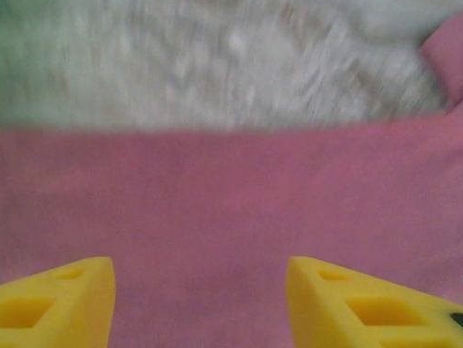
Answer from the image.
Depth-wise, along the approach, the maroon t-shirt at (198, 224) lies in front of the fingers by 12.7cm.
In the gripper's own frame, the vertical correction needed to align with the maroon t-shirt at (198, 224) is 8.4cm down.
